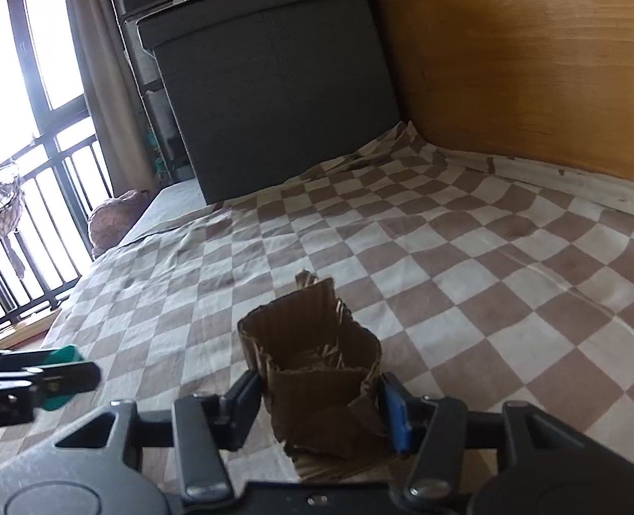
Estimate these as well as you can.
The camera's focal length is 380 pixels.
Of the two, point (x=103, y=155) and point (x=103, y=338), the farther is point (x=103, y=155).
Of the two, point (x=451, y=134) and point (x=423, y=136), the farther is point (x=423, y=136).
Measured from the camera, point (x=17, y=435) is 21.7 centimetres away.
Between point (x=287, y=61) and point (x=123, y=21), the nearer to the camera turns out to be point (x=287, y=61).
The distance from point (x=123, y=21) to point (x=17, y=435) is 137.4 centimetres.
